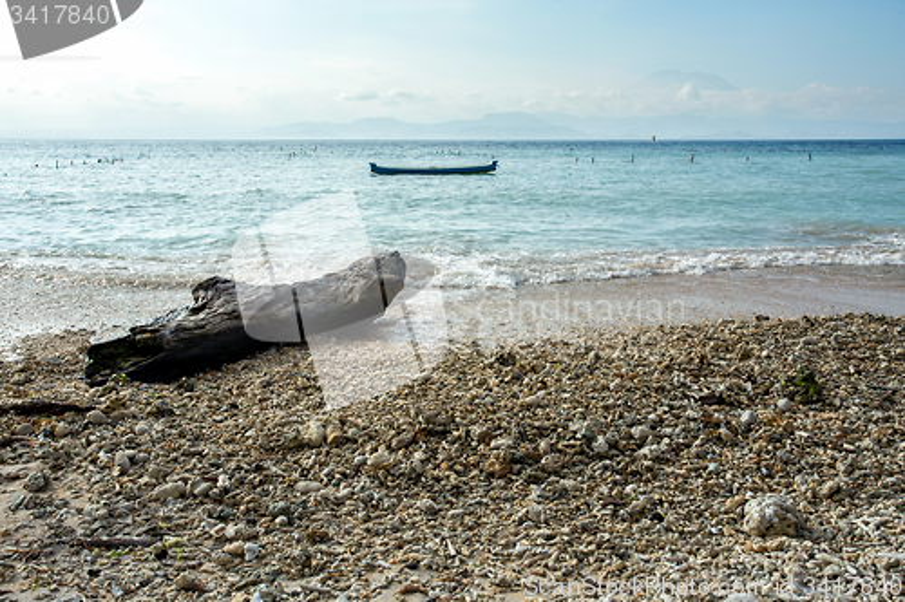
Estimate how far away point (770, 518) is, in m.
3.027
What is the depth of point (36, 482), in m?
3.469
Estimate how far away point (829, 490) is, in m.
3.330
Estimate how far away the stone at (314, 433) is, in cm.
404.3
